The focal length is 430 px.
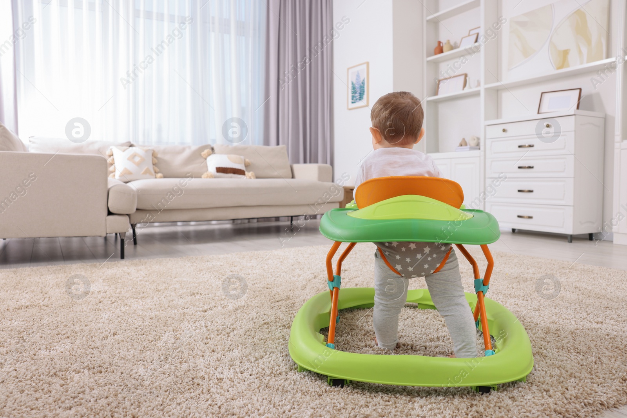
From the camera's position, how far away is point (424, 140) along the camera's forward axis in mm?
4383

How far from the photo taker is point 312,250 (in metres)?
2.64

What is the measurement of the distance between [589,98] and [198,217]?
2.98 metres

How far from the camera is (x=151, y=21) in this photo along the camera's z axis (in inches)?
163

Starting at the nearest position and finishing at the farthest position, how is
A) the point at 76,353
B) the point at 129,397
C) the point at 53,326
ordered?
the point at 129,397 → the point at 76,353 → the point at 53,326

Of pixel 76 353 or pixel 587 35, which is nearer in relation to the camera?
pixel 76 353

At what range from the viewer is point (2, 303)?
149 centimetres

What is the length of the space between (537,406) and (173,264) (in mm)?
1790

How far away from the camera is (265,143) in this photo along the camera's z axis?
186 inches

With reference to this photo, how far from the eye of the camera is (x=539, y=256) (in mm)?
2381

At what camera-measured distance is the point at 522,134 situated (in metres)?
3.20

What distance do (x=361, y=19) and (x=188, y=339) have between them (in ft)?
14.1

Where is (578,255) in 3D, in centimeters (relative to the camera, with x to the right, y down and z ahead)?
(152, 26, 246)

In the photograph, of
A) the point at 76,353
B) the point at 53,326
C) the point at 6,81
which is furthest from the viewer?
the point at 6,81

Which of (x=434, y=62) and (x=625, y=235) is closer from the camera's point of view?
(x=625, y=235)

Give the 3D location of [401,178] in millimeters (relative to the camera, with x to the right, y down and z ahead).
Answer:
(188, -66, 924)

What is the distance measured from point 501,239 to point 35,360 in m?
2.90

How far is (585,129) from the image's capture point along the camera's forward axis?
294 centimetres

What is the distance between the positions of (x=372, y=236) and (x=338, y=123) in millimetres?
4321

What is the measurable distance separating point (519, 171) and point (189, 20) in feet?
11.1

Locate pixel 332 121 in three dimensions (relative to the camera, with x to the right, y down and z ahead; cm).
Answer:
(22, -104, 509)

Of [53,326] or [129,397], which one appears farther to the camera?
[53,326]

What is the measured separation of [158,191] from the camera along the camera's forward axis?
2.84 m
